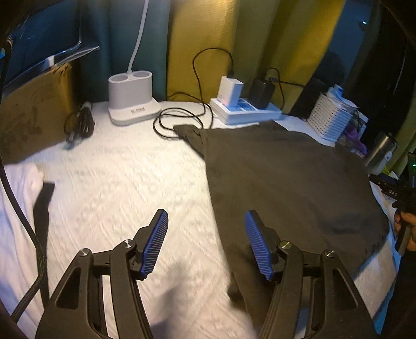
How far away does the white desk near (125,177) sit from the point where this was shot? Approximately 0.180 meters.
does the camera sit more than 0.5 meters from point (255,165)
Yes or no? No.
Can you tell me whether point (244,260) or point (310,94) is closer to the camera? Point (244,260).
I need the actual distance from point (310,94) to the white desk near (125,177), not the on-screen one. Approximately 0.491 meters.
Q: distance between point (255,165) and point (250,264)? Approximately 0.137 meters.
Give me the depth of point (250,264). Approximately 0.129 meters.
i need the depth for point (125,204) Approximately 0.158 meters.
